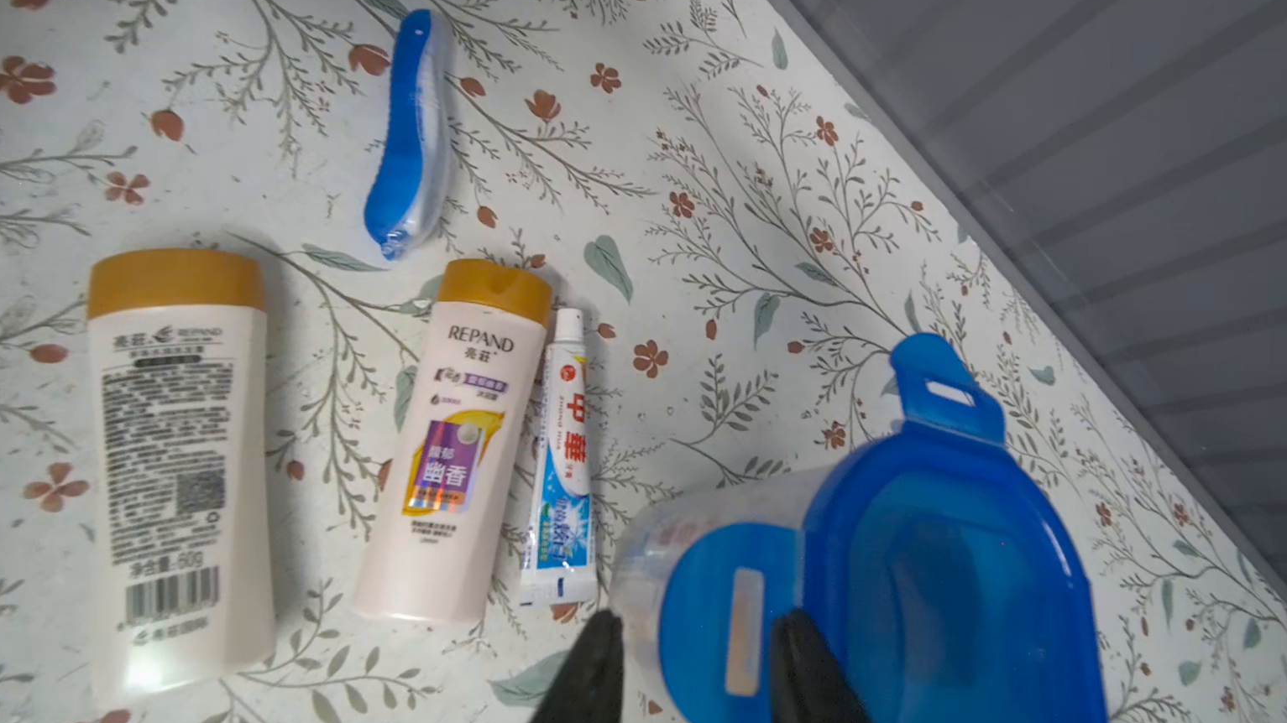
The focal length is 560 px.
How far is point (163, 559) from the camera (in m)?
0.153
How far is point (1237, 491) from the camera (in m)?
0.456
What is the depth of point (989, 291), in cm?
39.6
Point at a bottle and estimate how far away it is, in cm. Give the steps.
Position in the image: (442, 507)
Endpoints: (401, 431), (513, 460)
Apparent size = √((513 − 401)² + (460 − 431)²) = 116 px
Actual size ≈ 3.8 cm
Distance from the camera = focal length × actual size ÷ apparent size = 560 × 3.8 ÷ 116 = 18.3 cm
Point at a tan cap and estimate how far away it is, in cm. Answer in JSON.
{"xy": [139, 279], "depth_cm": 16.9}
